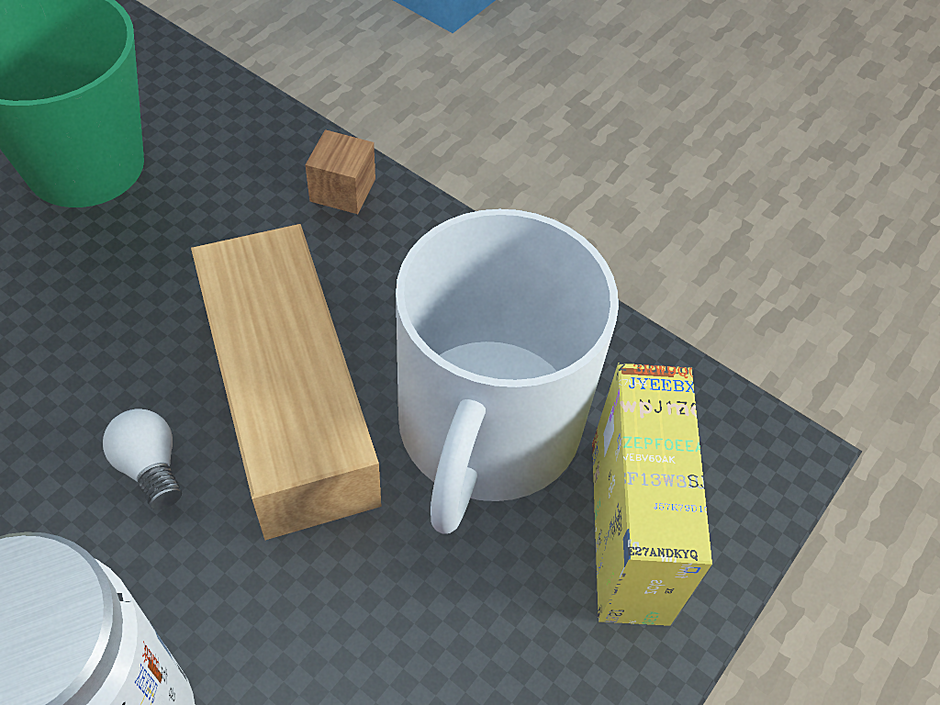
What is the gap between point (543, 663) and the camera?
1.245 ft

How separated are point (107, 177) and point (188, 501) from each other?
0.587 feet

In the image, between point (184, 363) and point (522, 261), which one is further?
point (184, 363)

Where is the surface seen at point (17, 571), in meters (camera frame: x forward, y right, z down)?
(0.269, -0.125, 0.060)

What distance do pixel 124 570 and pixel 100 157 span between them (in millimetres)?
202

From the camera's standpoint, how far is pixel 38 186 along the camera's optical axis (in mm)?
484

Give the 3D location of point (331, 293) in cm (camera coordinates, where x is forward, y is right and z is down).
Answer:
(47.4, -6.7, -2.9)

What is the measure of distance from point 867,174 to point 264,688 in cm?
151.2

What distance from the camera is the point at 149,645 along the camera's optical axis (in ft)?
0.967

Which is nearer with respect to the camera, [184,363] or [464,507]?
[464,507]

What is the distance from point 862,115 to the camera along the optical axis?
1.701 metres

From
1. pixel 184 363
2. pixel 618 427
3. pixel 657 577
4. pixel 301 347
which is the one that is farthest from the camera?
pixel 184 363

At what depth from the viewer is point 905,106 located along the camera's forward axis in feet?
5.645

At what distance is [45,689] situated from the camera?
25.2cm

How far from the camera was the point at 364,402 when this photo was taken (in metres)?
0.441

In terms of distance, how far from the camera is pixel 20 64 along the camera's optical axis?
1.599 ft

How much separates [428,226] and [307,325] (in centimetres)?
11.4

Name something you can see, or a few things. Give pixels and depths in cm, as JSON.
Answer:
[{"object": "mug", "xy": [498, 327], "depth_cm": 44.8}, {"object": "box", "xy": [649, 497], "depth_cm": 34.8}]
